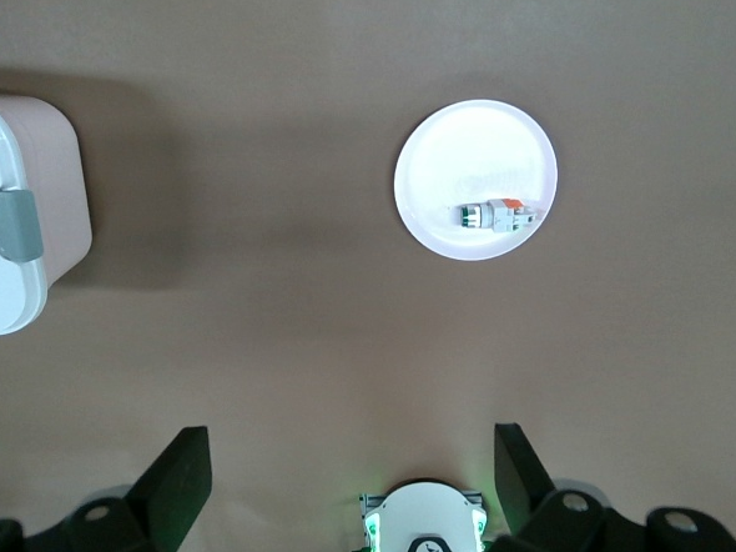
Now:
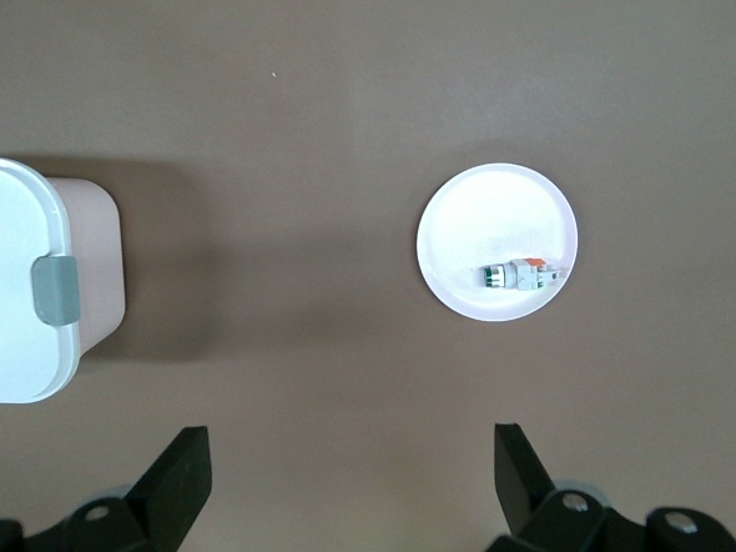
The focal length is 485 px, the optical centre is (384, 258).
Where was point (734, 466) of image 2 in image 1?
[675, 394]
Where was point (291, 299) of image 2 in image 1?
[264, 230]
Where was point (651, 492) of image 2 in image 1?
[599, 415]
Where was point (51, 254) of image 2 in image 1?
[5, 187]
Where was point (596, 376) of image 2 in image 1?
[561, 313]
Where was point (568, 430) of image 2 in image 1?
[530, 360]
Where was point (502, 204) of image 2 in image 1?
[483, 141]
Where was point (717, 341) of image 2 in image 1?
[678, 284]
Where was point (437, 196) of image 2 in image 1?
[417, 132]
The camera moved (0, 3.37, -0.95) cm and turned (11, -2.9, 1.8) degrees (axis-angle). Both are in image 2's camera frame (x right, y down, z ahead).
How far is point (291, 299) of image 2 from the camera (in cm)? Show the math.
In image 1: (264, 230)
Lens distortion: small
Without the rotation = (264, 230) rotated by (-11, 2.9, -1.8) degrees = (290, 327)
Disparity in y = 327 − 299 = 28 px
Pixels from centre = 327 − 258 = 69 px
Depth = (focal length × move down − pixels from centre × move ahead) / disparity = (485 × 3.37 − 69 × (-0.95)) / 28 = (1634.45 − (-65.55)) / 28 = 1700 / 28 = 60.7 cm
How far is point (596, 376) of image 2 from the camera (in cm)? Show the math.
In image 1: (561, 313)
Lens distortion: small
Without the rotation = (561, 313) rotated by (-11, 2.9, -1.8) degrees = (601, 406)
Disparity in y = 406 − 376 = 30 px
Pixels from centre = 406 − 258 = 148 px
Depth = (focal length × move down − pixels from centre × move ahead) / disparity = (485 × 3.37 − 148 × (-0.95)) / 30 = (1634.45 − (-140.6)) / 30 = 1775.05 / 30 = 59.2 cm
